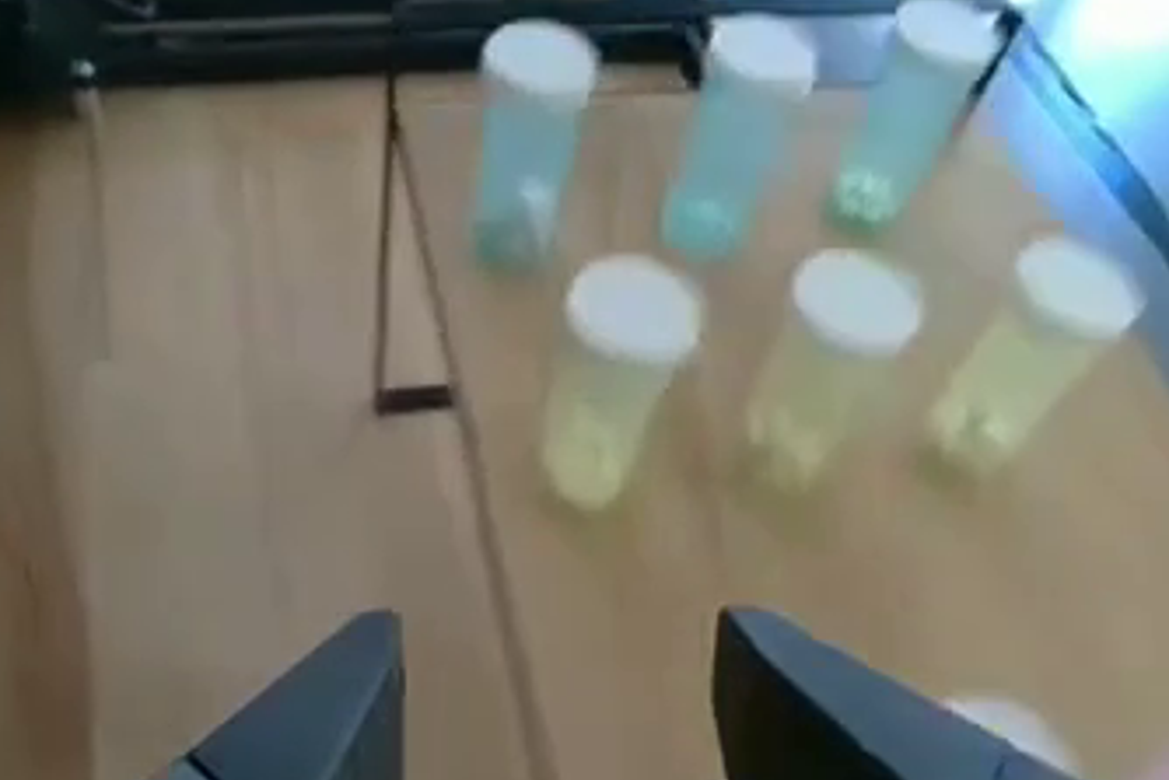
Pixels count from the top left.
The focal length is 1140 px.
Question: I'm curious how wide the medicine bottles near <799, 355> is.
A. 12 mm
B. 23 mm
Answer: B

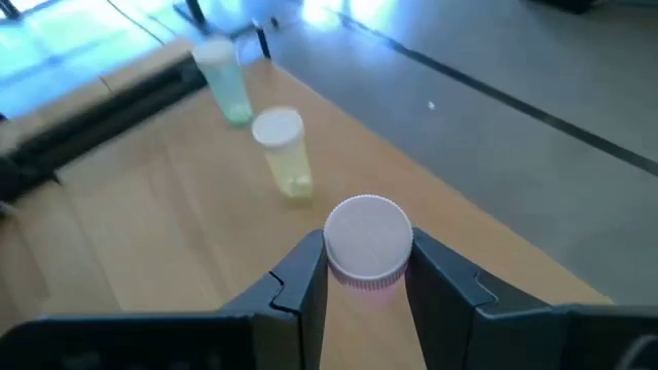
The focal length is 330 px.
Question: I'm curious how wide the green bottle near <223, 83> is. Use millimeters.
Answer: 24 mm

